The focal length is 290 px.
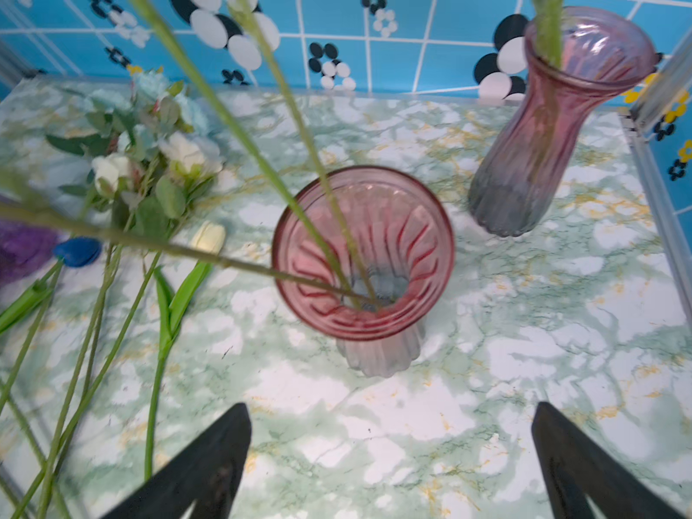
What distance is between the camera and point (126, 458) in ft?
1.075

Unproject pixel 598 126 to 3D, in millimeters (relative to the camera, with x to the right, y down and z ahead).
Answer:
(432, -212, 439)

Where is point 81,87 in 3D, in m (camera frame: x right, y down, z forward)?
(-0.488, -0.301, 0.609)

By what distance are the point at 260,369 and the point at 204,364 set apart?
65 mm

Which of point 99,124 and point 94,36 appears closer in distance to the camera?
point 99,124

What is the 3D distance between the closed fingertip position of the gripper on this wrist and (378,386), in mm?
243

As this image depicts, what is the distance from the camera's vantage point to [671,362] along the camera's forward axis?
0.288 m

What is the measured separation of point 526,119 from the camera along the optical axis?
256 millimetres

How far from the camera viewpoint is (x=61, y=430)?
34.5 centimetres

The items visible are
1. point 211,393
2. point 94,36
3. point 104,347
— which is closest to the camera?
point 211,393

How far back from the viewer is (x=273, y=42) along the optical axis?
1.720 ft

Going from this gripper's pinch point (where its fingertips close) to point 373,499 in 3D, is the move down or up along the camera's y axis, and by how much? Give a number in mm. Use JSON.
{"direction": "down", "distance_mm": 167}

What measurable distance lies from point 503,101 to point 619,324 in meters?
0.392

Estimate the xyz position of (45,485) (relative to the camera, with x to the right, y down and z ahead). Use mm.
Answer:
(-280, 199, 321)

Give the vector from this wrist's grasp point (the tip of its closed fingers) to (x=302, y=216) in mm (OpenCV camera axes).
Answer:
(-36, -71, 67)

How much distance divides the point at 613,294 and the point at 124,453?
576mm

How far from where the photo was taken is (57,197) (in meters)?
0.491

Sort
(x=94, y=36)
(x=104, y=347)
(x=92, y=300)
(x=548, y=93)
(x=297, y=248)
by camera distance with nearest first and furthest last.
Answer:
(x=297, y=248), (x=548, y=93), (x=104, y=347), (x=92, y=300), (x=94, y=36)

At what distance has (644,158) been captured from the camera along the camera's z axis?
438mm

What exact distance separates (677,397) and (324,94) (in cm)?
64.1

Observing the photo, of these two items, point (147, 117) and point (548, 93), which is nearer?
point (548, 93)

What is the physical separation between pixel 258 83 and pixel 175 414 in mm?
543

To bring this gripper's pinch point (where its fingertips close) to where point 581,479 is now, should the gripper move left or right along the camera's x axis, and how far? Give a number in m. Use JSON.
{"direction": "right", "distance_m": 0.042}

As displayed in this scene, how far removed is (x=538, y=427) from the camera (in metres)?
0.082

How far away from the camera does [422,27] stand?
1.479 ft

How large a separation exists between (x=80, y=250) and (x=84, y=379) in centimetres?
15.9

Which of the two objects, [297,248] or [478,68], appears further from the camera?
[478,68]
